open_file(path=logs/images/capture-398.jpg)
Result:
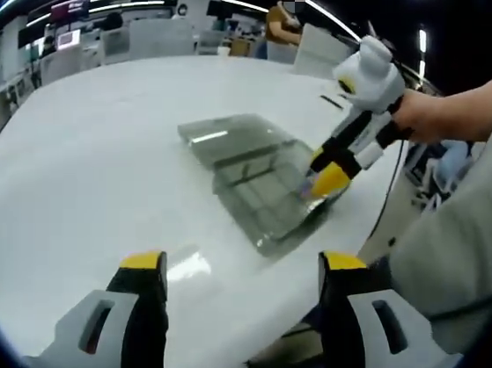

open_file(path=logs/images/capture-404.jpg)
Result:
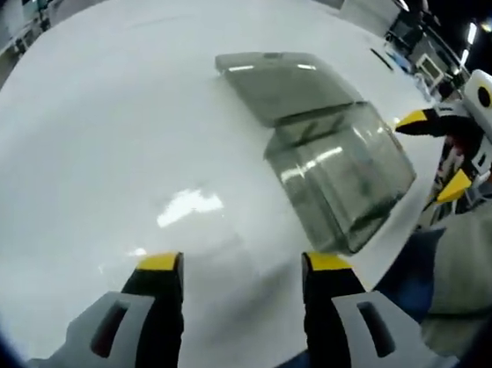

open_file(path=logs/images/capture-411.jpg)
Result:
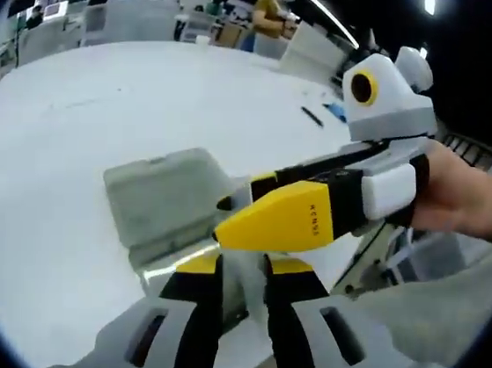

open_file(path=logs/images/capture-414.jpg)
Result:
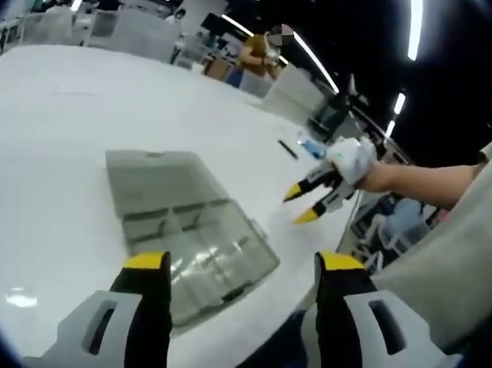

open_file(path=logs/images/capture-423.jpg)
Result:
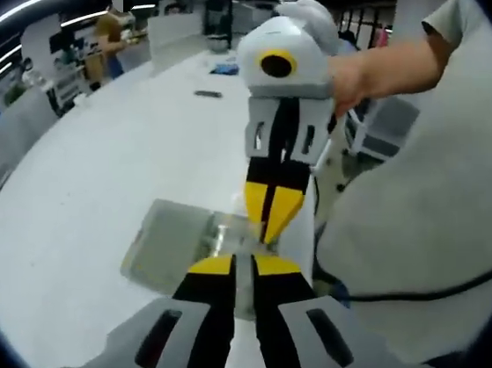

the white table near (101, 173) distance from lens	38.7 cm
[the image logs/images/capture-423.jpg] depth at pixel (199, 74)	86.7 cm
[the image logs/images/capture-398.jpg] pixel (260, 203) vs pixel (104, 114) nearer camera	pixel (260, 203)
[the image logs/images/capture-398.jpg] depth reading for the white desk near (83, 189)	19.1 cm
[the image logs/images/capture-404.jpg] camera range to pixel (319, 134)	20.1 cm
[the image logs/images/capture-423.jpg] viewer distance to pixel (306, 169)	13.9 cm
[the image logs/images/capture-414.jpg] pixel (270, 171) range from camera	53.0 cm
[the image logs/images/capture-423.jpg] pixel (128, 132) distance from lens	49.9 cm
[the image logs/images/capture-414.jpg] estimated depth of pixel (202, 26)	294.6 cm
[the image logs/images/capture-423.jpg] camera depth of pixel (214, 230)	30.7 cm
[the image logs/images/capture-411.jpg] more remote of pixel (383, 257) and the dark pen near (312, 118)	pixel (383, 257)
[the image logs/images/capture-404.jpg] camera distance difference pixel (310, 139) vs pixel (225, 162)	2.9 cm
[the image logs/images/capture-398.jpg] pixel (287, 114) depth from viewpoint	48.0 cm
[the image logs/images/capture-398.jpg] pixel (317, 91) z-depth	79.5 cm
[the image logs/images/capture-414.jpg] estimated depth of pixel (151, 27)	72.9 cm
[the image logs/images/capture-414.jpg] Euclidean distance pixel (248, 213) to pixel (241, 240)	8.4 cm
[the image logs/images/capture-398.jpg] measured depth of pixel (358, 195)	30.8 cm
